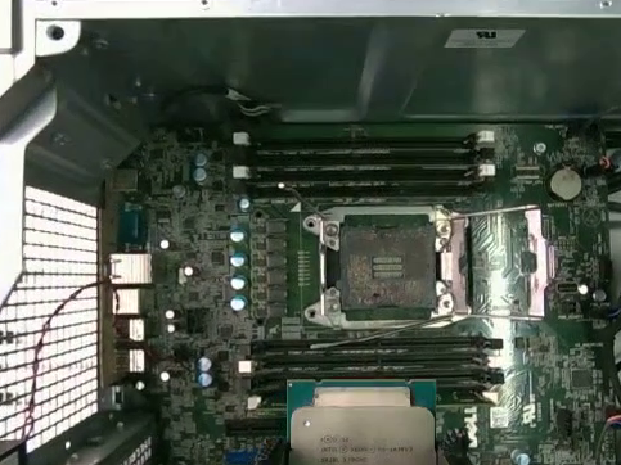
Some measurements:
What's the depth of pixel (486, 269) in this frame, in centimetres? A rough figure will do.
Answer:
32
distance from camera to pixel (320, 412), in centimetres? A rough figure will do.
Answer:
15
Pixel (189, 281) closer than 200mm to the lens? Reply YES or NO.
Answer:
NO
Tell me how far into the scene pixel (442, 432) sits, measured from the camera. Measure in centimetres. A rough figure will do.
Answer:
31
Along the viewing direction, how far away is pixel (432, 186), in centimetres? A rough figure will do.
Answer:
32
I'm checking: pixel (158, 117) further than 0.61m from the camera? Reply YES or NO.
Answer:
NO
